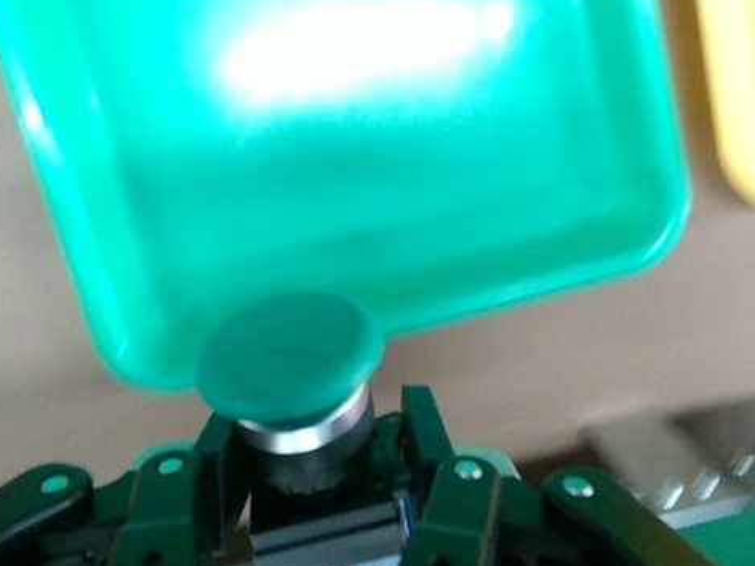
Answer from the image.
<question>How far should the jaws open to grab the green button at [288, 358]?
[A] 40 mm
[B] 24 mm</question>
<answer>[A] 40 mm</answer>
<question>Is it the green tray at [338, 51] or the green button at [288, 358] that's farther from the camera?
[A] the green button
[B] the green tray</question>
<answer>[B] the green tray</answer>
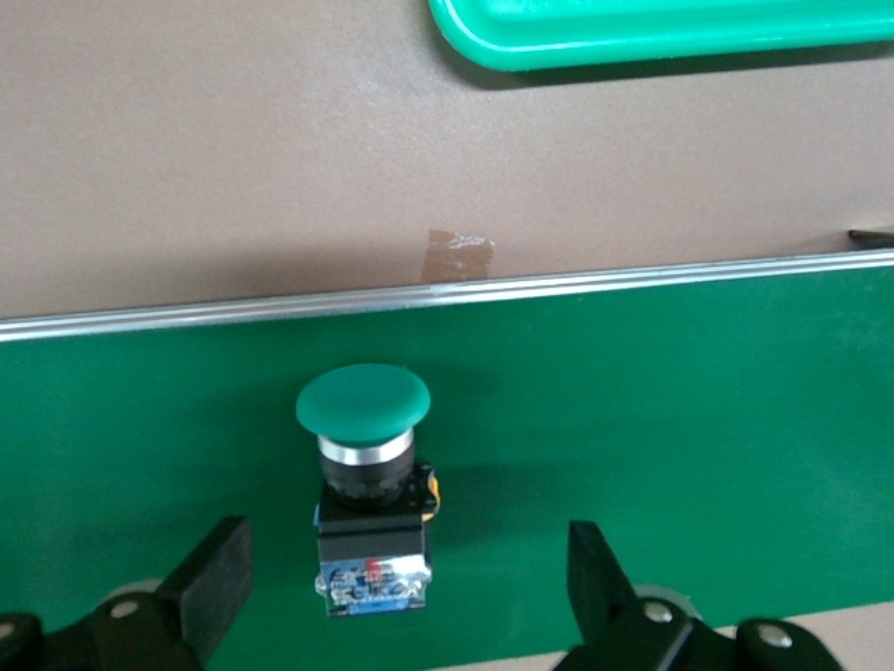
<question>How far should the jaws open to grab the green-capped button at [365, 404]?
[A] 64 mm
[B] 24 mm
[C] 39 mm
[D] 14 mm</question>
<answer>[C] 39 mm</answer>
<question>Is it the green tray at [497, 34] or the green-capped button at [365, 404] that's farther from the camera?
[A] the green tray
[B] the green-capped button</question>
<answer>[A] the green tray</answer>
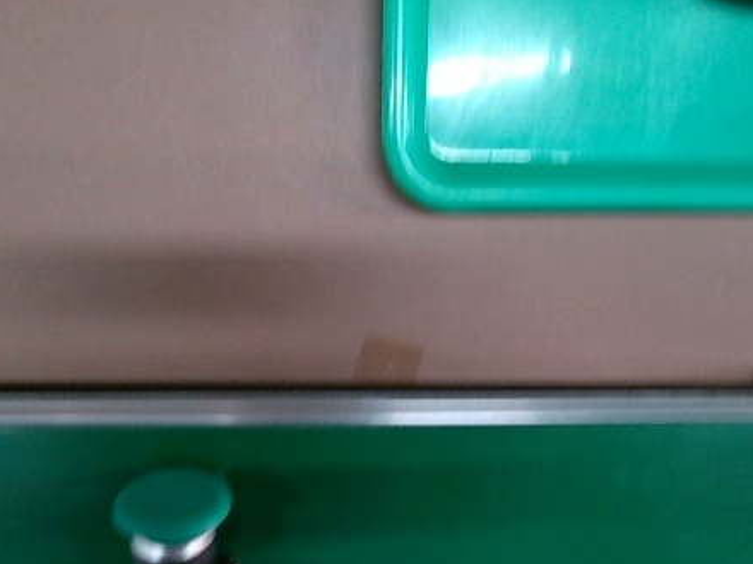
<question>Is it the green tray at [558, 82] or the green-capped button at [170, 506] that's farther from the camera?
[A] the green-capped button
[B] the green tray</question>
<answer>[B] the green tray</answer>
